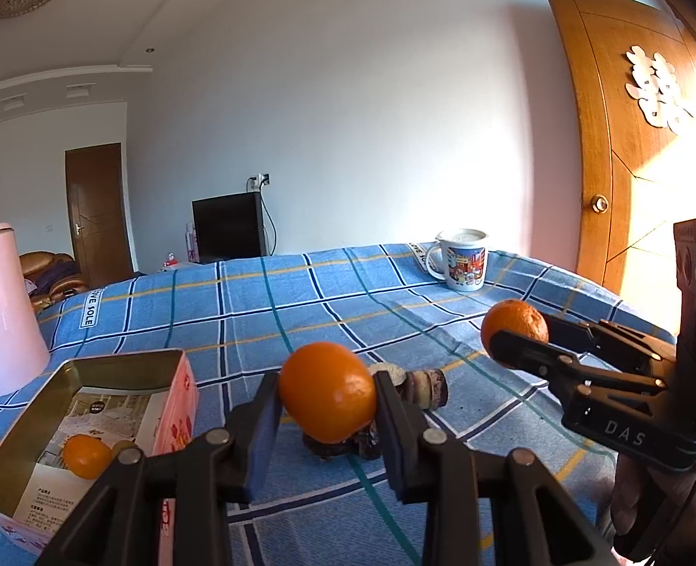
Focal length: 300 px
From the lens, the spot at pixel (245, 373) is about 278 mm away.
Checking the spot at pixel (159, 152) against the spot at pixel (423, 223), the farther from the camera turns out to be the spot at pixel (159, 152).
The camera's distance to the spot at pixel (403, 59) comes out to 1091 mm.
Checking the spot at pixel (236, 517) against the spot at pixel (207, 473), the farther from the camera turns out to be the spot at pixel (236, 517).
